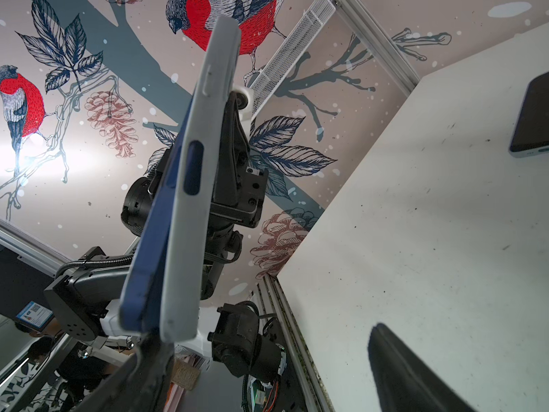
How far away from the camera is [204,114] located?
0.091 m

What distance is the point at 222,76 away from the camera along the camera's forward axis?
4.12 inches

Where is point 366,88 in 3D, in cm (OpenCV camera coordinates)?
(28.7, -34.6, 72.2)

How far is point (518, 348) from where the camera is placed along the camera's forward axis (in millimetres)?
215

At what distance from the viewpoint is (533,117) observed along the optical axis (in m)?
0.322

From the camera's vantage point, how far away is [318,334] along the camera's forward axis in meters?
0.422

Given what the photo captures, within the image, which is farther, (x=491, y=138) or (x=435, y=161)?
(x=435, y=161)

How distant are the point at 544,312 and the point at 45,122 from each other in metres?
0.953

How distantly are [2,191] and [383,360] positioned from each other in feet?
2.928

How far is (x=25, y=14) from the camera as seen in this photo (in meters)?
0.538

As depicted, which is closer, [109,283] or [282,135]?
[109,283]

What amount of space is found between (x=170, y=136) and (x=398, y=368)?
2.284 feet

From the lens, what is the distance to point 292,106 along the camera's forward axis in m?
0.692

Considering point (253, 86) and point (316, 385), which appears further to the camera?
point (253, 86)

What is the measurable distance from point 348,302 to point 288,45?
59.8 cm

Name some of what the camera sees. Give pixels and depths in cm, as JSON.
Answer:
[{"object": "phone case", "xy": [190, 214], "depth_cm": 7.7}]

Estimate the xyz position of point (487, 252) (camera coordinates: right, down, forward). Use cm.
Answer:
(25.6, 5.2, 28.2)

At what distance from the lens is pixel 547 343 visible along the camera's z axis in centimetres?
20.3
